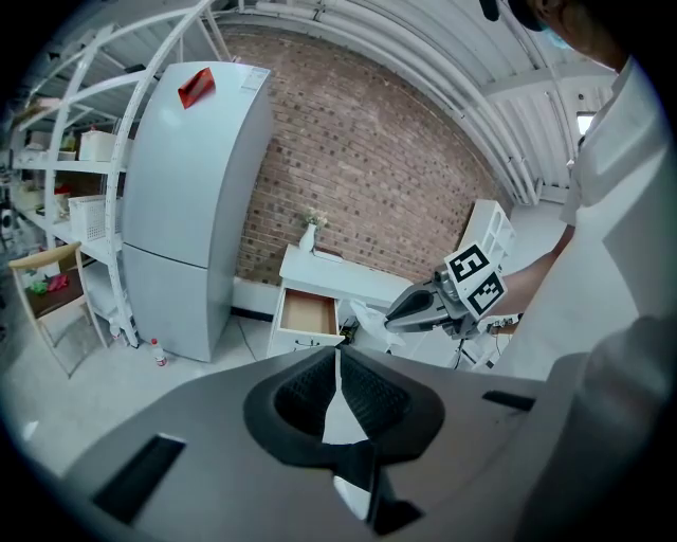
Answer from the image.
(1) Compute the depth of point (332, 173) in camera coordinates. Use feet.
Solution: 3.9 ft
(2) delta depth point (475, 227) vs point (242, 324) (feet)?
Solution: 0.9 ft
(3) When you look at this photo, can you tell me which of the two, point (326, 228) or point (436, 306), is positioned farther away from the camera that took it?
Solution: point (326, 228)
